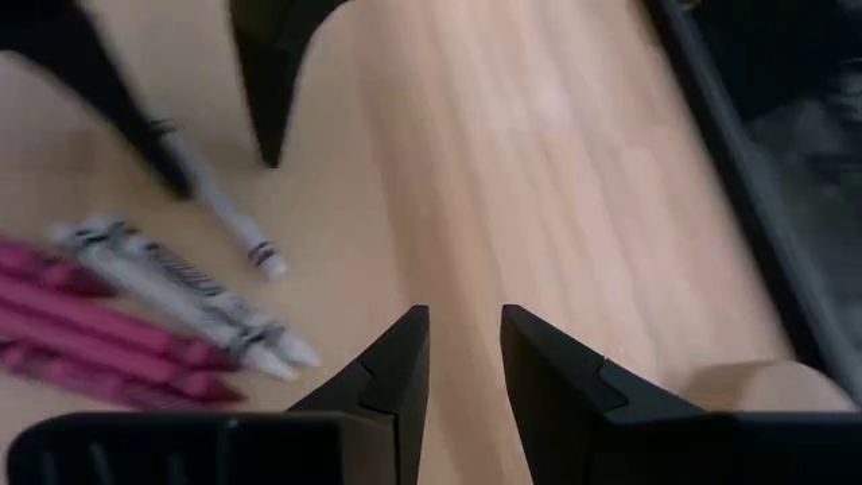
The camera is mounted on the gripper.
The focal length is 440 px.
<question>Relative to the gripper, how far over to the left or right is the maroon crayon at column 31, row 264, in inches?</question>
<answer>5.2in left, more or less.</answer>
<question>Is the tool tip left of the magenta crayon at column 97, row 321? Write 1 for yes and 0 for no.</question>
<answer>0</answer>
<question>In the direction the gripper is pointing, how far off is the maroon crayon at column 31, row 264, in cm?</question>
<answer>2.6cm forward.</answer>
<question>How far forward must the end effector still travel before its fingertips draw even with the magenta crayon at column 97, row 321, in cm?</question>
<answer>Still 2.2cm.</answer>
